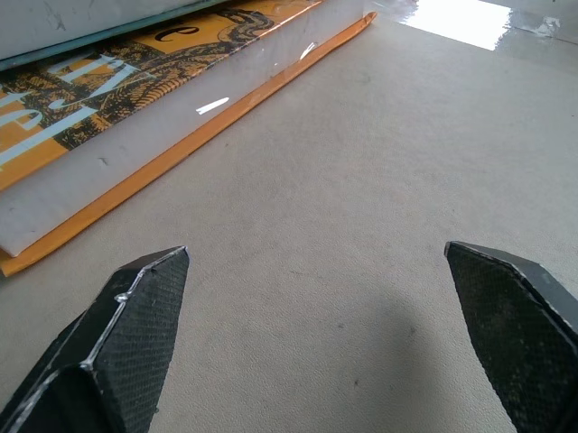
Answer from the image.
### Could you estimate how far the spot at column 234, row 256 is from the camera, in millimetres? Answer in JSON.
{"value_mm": 117}

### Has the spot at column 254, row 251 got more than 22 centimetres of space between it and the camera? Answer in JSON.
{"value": false}

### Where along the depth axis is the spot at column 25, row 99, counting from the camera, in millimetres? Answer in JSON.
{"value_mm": 131}

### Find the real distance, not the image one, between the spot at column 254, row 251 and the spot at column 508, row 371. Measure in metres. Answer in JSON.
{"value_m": 0.075}

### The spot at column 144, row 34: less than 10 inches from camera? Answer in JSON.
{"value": true}

